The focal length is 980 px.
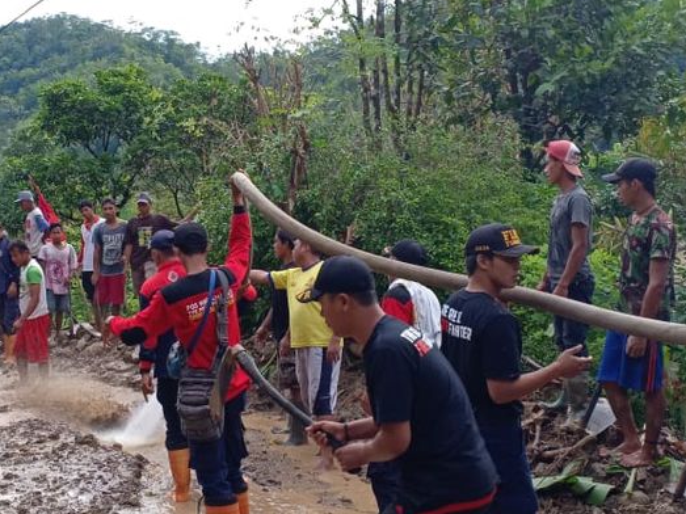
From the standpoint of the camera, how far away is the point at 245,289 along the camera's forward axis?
7.03 meters

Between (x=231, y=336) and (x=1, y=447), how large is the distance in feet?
14.3

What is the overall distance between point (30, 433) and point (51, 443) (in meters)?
0.68

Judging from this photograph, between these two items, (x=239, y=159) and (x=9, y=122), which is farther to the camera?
(x=9, y=122)

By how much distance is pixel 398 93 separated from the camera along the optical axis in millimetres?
14318

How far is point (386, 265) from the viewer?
560cm

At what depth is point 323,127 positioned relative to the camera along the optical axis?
12178 millimetres

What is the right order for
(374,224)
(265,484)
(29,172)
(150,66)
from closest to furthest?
(265,484) < (374,224) < (29,172) < (150,66)

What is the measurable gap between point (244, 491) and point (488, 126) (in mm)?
7317

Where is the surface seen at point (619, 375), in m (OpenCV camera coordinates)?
(1.81, 0.78, 6.50)

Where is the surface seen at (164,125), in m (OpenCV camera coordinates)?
(-3.77, -2.79, 20.63)

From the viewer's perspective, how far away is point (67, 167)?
20.4m

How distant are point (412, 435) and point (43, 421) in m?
7.68

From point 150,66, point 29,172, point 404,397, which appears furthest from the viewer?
point 150,66

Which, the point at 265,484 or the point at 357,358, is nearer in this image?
the point at 265,484

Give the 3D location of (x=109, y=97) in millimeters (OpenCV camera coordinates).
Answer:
(-5050, -3448, 21079)

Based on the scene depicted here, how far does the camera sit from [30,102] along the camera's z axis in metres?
50.2

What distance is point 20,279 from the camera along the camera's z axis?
12.4 m

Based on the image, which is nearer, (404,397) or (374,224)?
(404,397)

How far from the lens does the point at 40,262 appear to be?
1339 cm

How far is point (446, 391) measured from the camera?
3.76m

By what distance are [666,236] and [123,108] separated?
16.6 metres

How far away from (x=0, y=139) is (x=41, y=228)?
3412 centimetres
